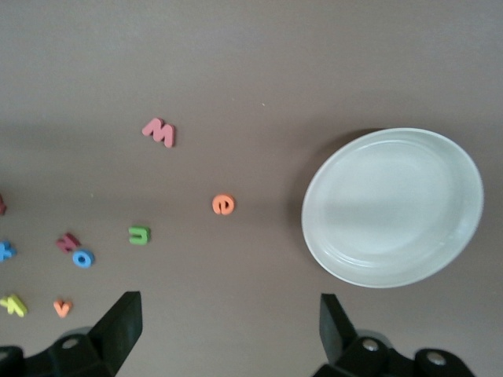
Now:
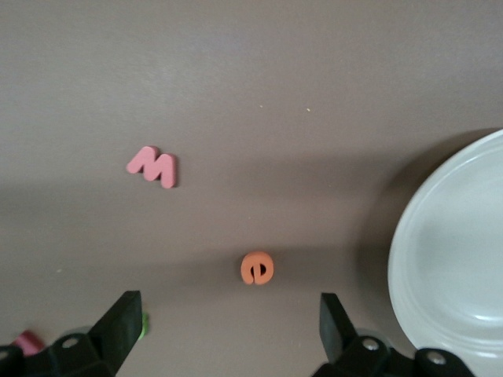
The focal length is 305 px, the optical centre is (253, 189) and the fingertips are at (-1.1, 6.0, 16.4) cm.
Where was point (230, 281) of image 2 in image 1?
[205, 210]
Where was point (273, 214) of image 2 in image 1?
[236, 170]
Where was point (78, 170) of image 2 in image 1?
[108, 129]
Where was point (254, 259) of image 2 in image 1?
[221, 198]
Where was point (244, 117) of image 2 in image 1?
[222, 105]
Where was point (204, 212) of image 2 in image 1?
[191, 165]
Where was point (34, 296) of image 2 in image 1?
[73, 210]
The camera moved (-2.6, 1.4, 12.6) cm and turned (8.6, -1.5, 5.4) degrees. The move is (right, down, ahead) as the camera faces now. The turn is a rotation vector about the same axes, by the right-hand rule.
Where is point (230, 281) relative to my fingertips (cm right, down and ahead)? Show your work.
In image 1: (205, 210)
Lens distortion: small
Without the rotation = (205, 210) rotated by (-8.6, 1.5, -5.4) degrees = (217, 261)
Shift in y = 261 − 281 = -20 px
Pixels from centre = 261 − 189 = 72 px
Depth = (focal length × move down − pixels from centre × move ahead) ÷ shift = (305 × 1.4 − 72 × 12.6) ÷ (-20) = (427 − 907.2) ÷ (-20) = -480.2 ÷ (-20) = 24.0 cm
Right of the camera = (x − centre x) × depth ÷ focal length = (230 − 253) × 24.0 ÷ 305 = -1.8 cm
Down from the camera = (y − centre y) × depth ÷ focal length = (281 − 189) × 24.0 ÷ 305 = 7.2 cm
Offset = (right, down, depth) − fingertips = (-1.8, 7.2, 24.0) − (-1.1, 6.0, 16.4) = (-0.7, 1.2, 7.6) cm
Between the fingers? no
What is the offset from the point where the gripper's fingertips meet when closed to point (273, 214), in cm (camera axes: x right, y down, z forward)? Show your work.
In image 1: (236, 170)
Lens distortion: small
Without the rotation = (236, 170) rotated by (-8.6, 1.5, -5.4) degrees = (244, 217)
Shift in x = 244 − 273 = -29 px
Pixels from centre = 244 − 253 = -9 px
Depth = (focal length × move right − pixels from centre × move ahead) ÷ shift = (305 × (-2.6) − (-9) × 12.6) ÷ (-29) = (-793 − (-113.4)) ÷ (-29) = -679.6 ÷ (-29) = 23.4 cm
Right of the camera = (x − centre x) × depth ÷ focal length = (273 − 253) × 23.4 ÷ 305 = 1.5 cm
Down from the camera = (y − centre y) × depth ÷ focal length = (214 − 189) × 23.4 ÷ 305 = 1.9 cm
Offset = (right, down, depth) − fingertips = (1.5, 1.9, 23.4) − (-1.1, 6.0, 16.4) = (2.6, -4.1, 7.0) cm
Between the fingers? no
